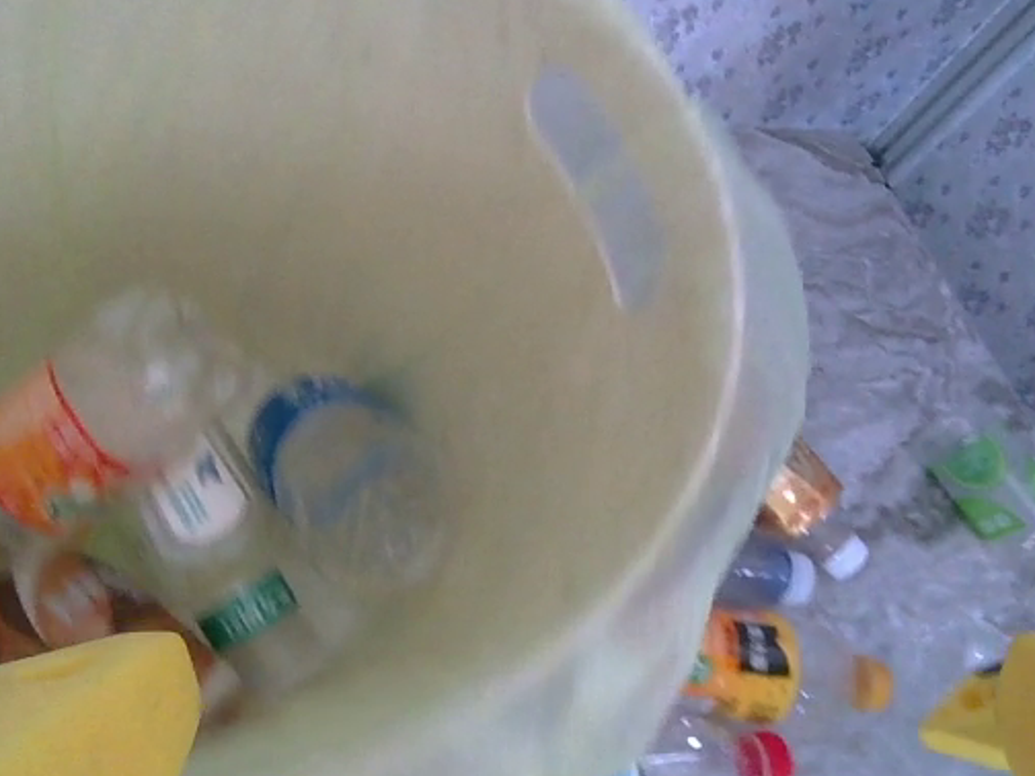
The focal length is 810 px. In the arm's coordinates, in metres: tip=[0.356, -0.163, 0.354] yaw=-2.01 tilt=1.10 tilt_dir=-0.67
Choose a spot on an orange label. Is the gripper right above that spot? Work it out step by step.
Orange label: at (35, 450)
Going straight down, the gripper lands at: (492, 739)
Gap right in the image ≈ -0.119 m
Gap up in the image ≈ 0.113 m
Image right, in the arm's axes = (cos(yaw), sin(yaw)) = (cos(-2.01), sin(-2.01)) = (-0.425, -0.905)
Image up, in the arm's axes = (-sin(yaw), cos(yaw)) = (0.905, -0.425)
Move = gap right * image right + gap up * image up = -0.119 * (-0.425, -0.905) + 0.113 * (0.905, -0.425) = (0.153, 0.060) m
Goal = tip + move = (0.356, -0.163) + (0.153, 0.060) = (0.509, -0.103) m
Length of the move = sqrt(0.153^2 + 0.060^2) = 0.164 m
Lined up (within 0.02 m)? 0.164 >= 0.02, so no
